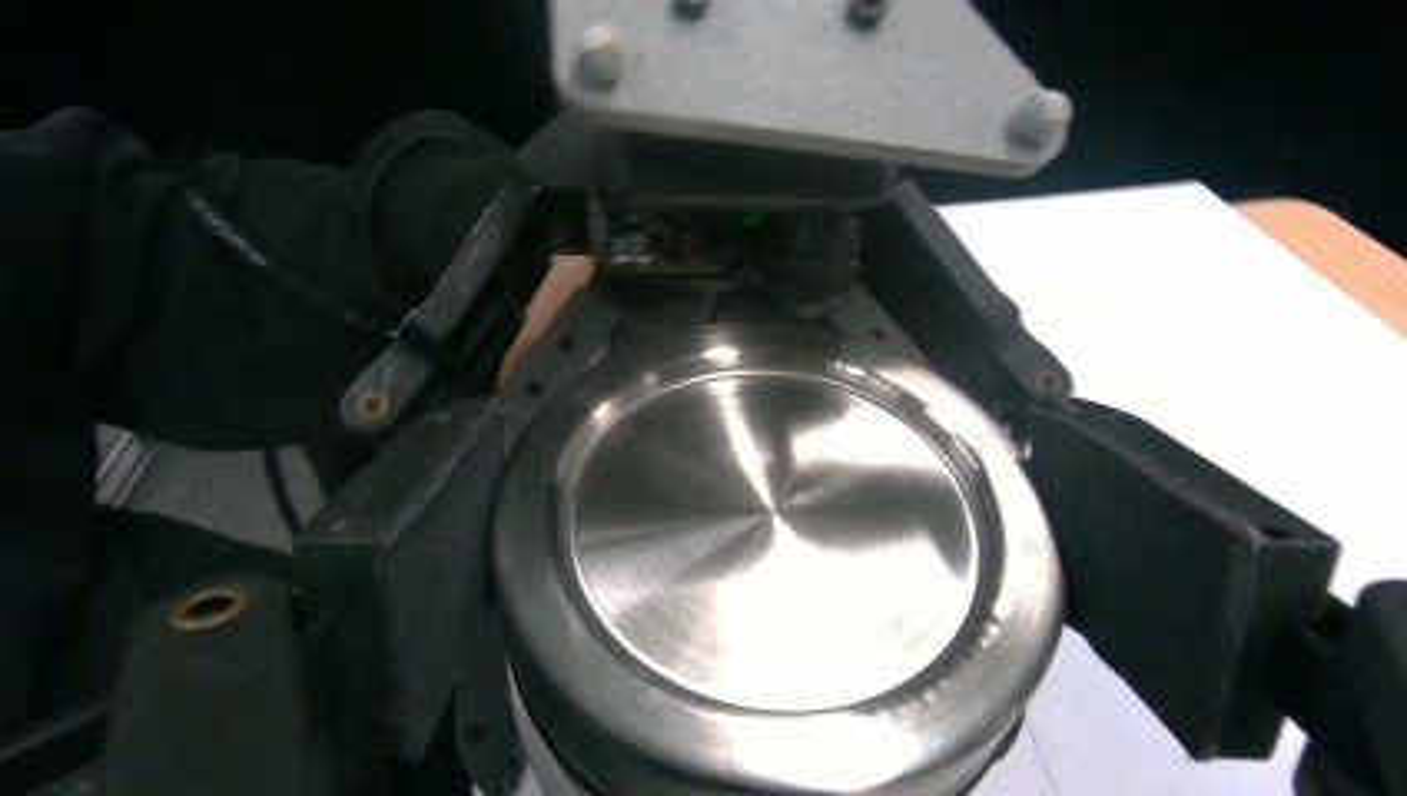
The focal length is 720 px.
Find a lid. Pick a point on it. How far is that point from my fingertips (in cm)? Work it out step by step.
Where the fingertips would meet: pixel (759, 439), depth ≈ 11.2 cm
Lid: pixel (771, 532), depth ≈ 8.0 cm
Forward = object depth - fingertip depth = 8.0 - 11.2 = -3.2 cm
Right of the fingertips ≈ -0.1 cm
Down from the fingertips ≈ 0.8 cm
Straight-line distance = √(forward² + right² + down²) = √((-3.2)² + (-0.1)² + 0.8²) = 3.3 cm
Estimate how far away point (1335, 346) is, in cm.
40.5
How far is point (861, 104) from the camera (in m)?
0.084
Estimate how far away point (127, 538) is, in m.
0.309
